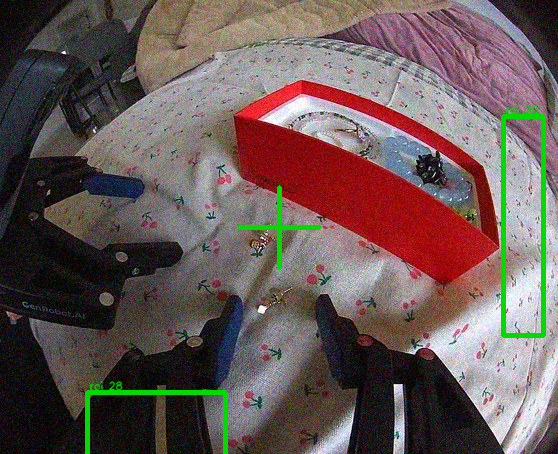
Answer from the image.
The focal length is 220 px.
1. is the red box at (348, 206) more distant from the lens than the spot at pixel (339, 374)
yes
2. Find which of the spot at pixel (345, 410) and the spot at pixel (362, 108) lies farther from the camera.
spot at pixel (362, 108)
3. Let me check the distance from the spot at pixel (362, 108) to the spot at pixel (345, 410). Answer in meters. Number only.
0.211
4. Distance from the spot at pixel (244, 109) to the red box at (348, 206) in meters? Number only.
0.092
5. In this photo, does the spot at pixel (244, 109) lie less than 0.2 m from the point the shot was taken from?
yes
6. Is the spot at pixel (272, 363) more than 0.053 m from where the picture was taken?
yes
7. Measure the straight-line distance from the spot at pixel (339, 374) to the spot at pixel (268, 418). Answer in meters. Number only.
0.057
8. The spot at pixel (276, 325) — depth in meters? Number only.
0.117
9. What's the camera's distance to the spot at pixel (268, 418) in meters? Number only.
0.088
